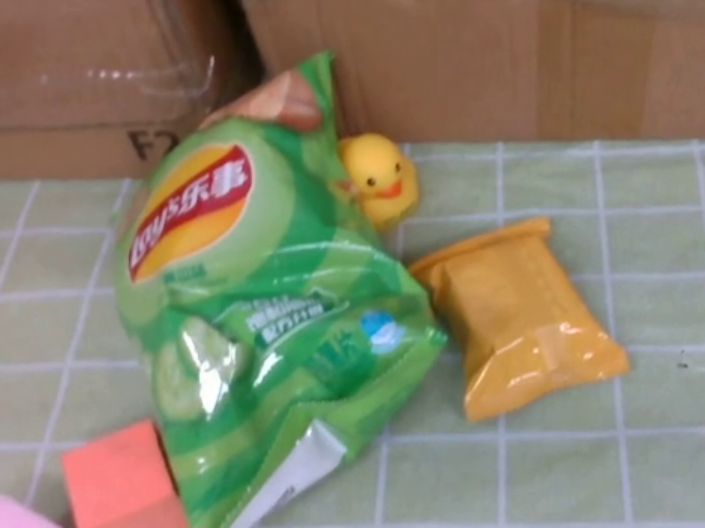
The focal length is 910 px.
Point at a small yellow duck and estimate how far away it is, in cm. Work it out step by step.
Location: (383, 176)
Edges: (365, 134), (401, 220)
Size in the image = √((401 − 365)² + (220 − 134)²) = 93 px
Real size ≈ 4.3 cm
Distance = focal length × real size / size in the image = 910 × 4.3 / 93 = 42.1 cm
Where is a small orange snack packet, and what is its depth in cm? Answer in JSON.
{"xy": [519, 320], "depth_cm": 36.8}
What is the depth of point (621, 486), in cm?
35.3
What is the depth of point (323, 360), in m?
0.32
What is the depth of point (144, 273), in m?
0.35
